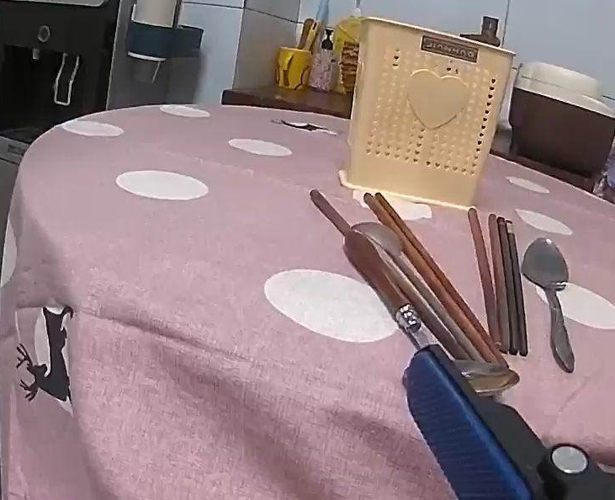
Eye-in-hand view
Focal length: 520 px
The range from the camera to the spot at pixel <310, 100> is 110.3 cm.
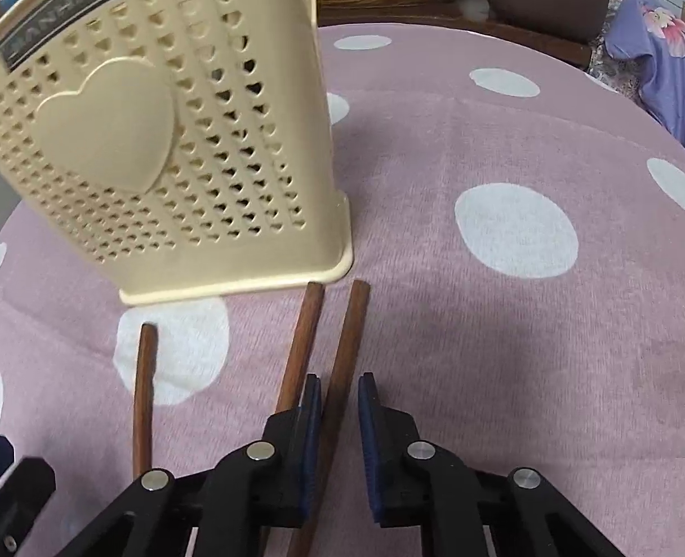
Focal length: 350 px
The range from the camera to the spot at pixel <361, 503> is 10.1 cm.
